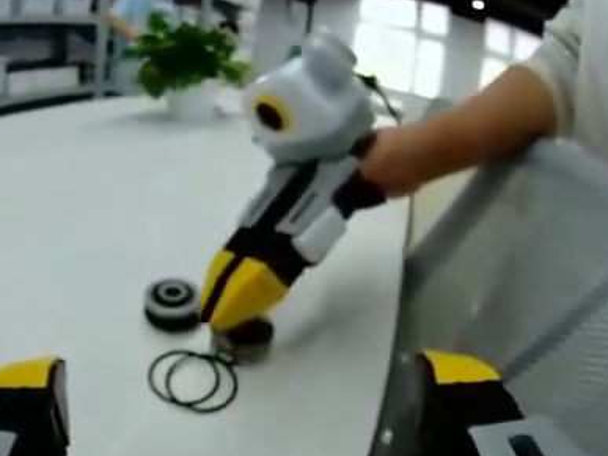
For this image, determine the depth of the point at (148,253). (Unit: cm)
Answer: Somewhere near 28.5 centimeters.
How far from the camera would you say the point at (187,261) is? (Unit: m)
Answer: Roughly 0.290 meters.
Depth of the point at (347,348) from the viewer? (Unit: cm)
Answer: Looks like 23.6 centimeters.
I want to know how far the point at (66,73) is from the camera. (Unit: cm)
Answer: The point at (66,73) sits about 188.4 centimeters away.
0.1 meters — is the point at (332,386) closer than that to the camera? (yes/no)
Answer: no
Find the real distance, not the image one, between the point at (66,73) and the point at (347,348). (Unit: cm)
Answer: Just about 277.0 centimeters.
